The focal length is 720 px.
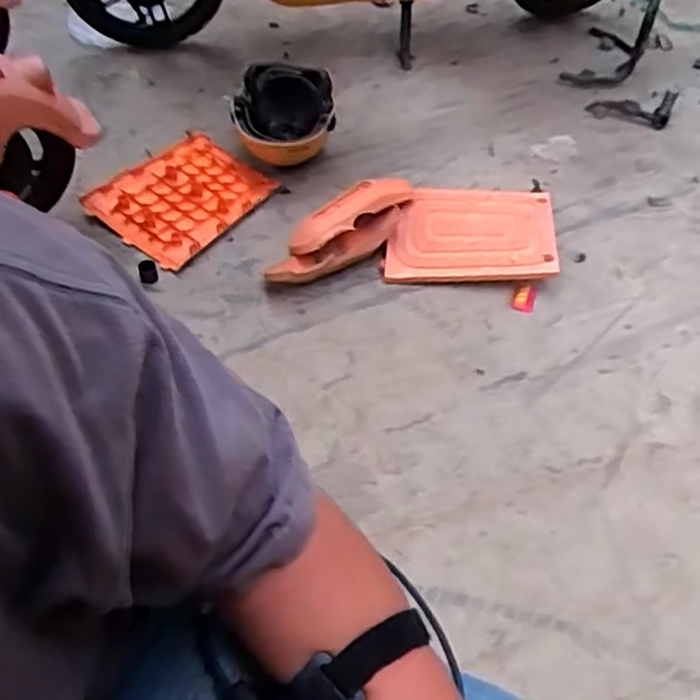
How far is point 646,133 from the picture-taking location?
5.686 feet

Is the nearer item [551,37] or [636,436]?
[636,436]

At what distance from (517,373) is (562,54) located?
1.117 m

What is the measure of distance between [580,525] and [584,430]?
0.174 meters

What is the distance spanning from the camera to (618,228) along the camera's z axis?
152.1 cm

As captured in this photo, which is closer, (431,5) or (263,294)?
(263,294)

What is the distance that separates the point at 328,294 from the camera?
133.1 cm

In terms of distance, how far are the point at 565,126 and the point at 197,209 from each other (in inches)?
35.67

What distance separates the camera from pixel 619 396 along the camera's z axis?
1239mm

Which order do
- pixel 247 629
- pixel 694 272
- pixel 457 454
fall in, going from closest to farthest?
pixel 247 629, pixel 457 454, pixel 694 272

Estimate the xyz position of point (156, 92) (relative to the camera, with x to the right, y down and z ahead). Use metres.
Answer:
(-0.435, -0.580, 1.622)

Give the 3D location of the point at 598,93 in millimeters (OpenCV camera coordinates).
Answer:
(642, -662, 1861)

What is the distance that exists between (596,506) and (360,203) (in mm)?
688

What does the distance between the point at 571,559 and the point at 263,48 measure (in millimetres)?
1475

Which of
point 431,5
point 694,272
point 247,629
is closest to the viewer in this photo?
point 247,629

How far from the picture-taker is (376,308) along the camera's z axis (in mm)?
1321

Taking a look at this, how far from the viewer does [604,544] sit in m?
1.066

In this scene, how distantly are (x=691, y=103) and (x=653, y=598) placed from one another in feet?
4.420

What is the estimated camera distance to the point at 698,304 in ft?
4.536

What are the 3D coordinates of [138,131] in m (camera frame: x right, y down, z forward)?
(-0.452, -0.465, 1.540)

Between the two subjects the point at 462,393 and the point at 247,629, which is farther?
the point at 462,393

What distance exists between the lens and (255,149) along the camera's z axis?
1456mm

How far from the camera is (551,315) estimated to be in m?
1.348
